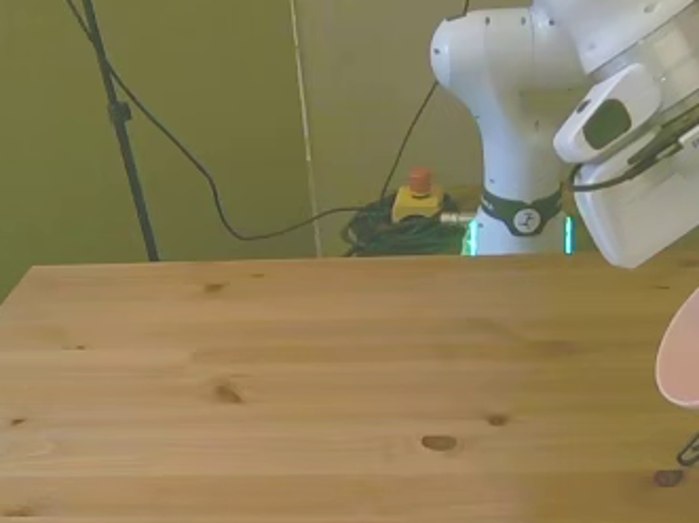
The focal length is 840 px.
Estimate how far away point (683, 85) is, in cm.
52.0
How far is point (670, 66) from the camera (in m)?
0.518
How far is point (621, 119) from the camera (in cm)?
53.3
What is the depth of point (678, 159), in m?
0.556
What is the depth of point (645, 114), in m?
0.530
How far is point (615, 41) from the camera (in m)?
0.524
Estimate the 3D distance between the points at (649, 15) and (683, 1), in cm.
2.3
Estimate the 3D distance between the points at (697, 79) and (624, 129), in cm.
5.2
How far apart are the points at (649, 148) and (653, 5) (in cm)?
8.8
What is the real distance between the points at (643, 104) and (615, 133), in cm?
2.4
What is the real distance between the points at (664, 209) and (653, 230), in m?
0.015
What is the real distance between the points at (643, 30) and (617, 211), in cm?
11.5
